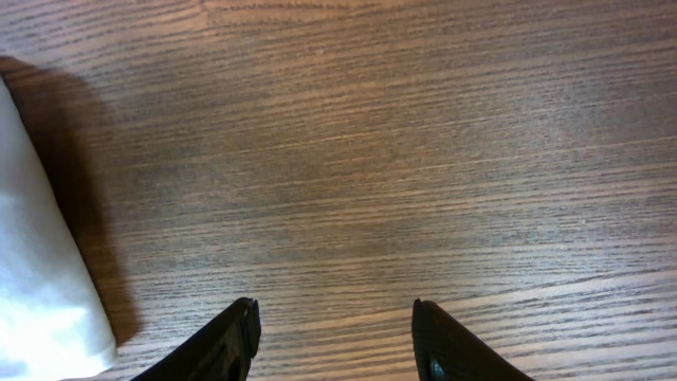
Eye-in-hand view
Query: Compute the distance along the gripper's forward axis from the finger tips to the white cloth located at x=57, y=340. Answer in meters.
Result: 0.030m ahead.
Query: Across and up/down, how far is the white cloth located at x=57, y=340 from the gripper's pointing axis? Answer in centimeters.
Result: Shift 11.6cm to the left and 4.5cm down.
